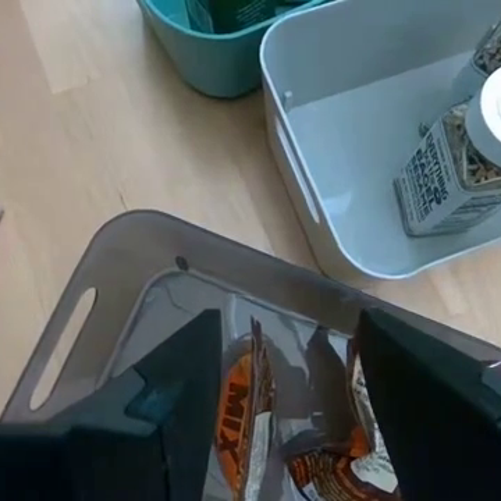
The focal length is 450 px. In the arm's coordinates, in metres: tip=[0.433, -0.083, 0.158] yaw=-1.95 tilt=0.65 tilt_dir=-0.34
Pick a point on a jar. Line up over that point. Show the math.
Jar: at (493, 146)
Spot straight below the gripper: (275, 357)
Gap right in the image ~ 0.086 m
Gap up in the image ~ 0.077 m
Image right, in the arm's axes = (cos(yaw), sin(yaw)) = (cos(-1.95), sin(-1.95)) = (-0.370, -0.929)
Image up, in the arm's axes = (-sin(yaw), cos(yaw)) = (0.929, -0.370)
Move = gap right * image right + gap up * image up = 0.086 * (-0.370, -0.929) + 0.077 * (0.929, -0.370) = (0.040, -0.108) m
Target = tip + move = (0.433, -0.083) + (0.040, -0.108) = (0.473, -0.191) m
Length of the move = sqrt(0.040**2 + (-0.108)**2) = 0.115 m
Lined up already (within 0.02 m)? 0.115 >= 0.02, so no
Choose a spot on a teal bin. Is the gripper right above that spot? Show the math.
Teal bin: at (215, 57)
Spot straight below the gripper: (275, 357)
Gap right in the image ~ -0.032 m
Gap up in the image ~ 0.154 m
Image right, in the arm's axes = (cos(yaw), sin(yaw)) = (cos(-1.95), sin(-1.95)) = (-0.370, -0.929)
Image up, in the arm's axes = (-sin(yaw), cos(yaw)) = (0.929, -0.370)
Move = gap right * image right + gap up * image up = -0.032 * (-0.370, -0.929) + 0.154 * (0.929, -0.370) = (0.155, -0.027) m
Target = tip + move = (0.433, -0.083) + (0.155, -0.027) = (0.588, -0.110) m
Length of the move = sqrt(0.155**2 + (-0.027)**2) = 0.157 m
Lined up (within 0.02 m)? 0.157 >= 0.02, so no
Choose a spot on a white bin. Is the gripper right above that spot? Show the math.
White bin: at (363, 57)
Spot straight below the gripper: (275, 357)
Gap right in the image ~ 0.055 m
Gap up in the image ~ 0.177 m
Image right, in the arm's axes = (cos(yaw), sin(yaw)) = (cos(-1.95), sin(-1.95)) = (-0.370, -0.929)
Image up, in the arm's axes = (-sin(yaw), cos(yaw)) = (0.929, -0.370)
Move = gap right * image right + gap up * image up = 0.055 * (-0.370, -0.929) + 0.177 * (0.929, -0.370) = (0.144, -0.117) m
Target = tip + move = (0.433, -0.083) + (0.144, -0.117) = (0.577, -0.200) m
Length of the move = sqrt(0.144**2 + (-0.117)**2) = 0.186 m
Lined up (within 0.02 m)? 0.186 >= 0.02, so no
